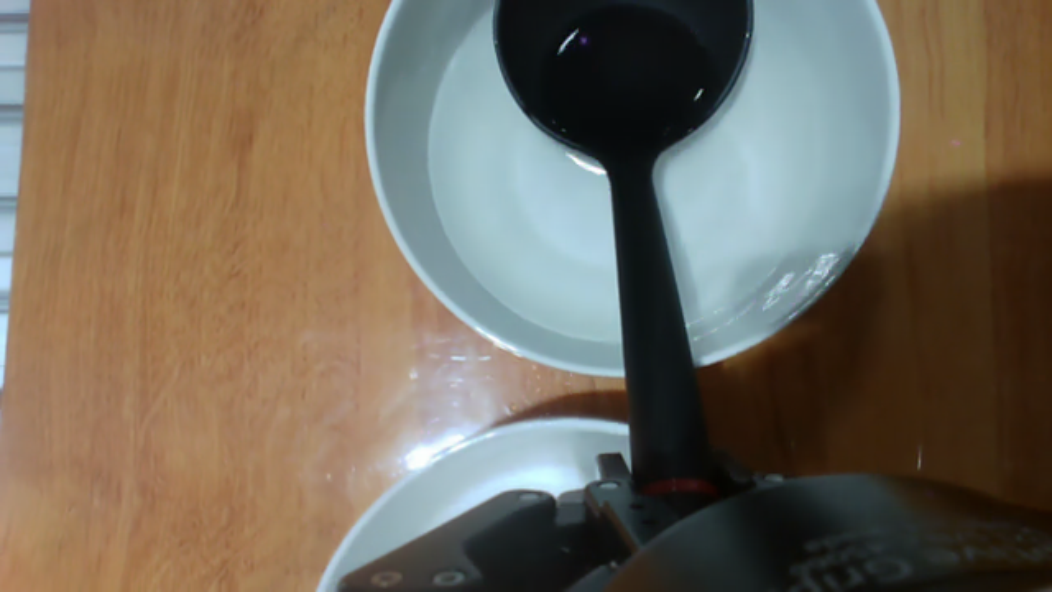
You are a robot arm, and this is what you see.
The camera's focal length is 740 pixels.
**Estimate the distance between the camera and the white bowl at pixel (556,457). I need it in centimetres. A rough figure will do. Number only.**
29

